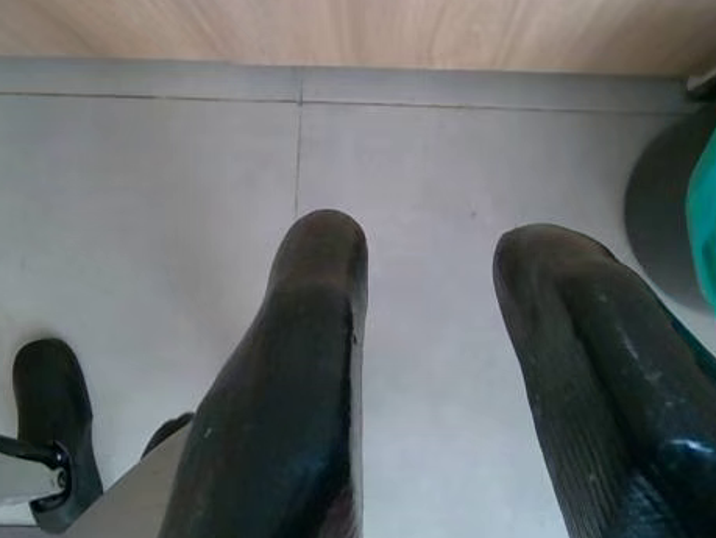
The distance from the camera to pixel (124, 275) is 0.68 metres.
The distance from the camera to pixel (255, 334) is 0.07 metres.
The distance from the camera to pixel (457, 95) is 0.67 metres.
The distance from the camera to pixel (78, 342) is 0.68 metres.
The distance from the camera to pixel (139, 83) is 0.68 metres.
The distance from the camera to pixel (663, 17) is 0.47 metres.
